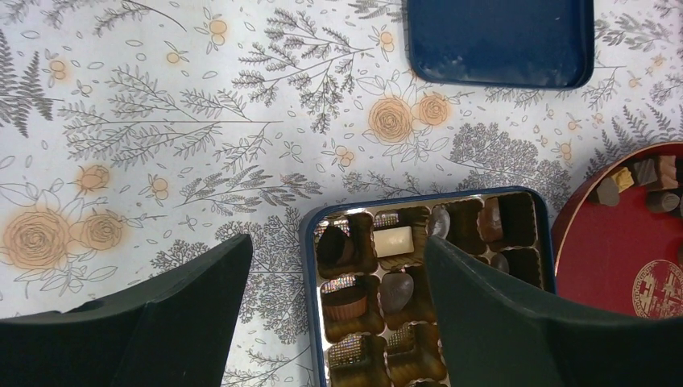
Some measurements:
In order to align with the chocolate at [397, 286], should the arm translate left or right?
right

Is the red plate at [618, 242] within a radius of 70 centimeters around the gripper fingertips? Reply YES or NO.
YES

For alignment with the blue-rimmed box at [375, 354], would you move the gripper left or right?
right

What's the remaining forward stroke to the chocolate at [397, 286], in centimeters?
3.7 centimeters

